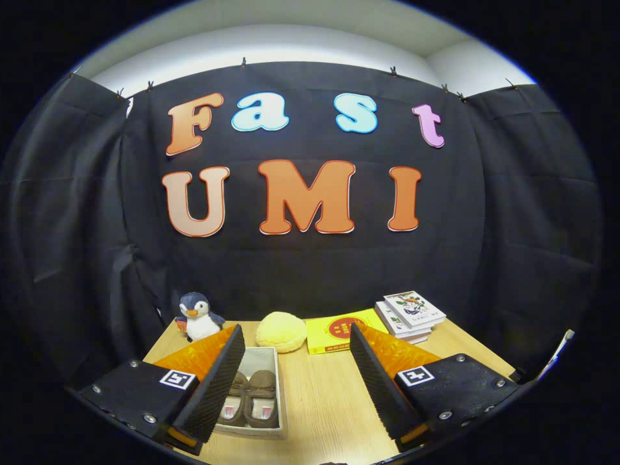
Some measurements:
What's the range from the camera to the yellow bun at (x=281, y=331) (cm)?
55.3
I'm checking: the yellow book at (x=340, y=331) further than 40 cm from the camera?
yes
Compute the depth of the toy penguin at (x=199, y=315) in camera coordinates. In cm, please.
54.9
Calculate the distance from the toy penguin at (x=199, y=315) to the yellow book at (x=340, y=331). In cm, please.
46.3
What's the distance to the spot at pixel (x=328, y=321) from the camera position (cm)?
69.8
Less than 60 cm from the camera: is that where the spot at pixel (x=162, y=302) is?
no
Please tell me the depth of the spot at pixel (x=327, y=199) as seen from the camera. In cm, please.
79.1
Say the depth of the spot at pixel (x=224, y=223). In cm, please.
77.2
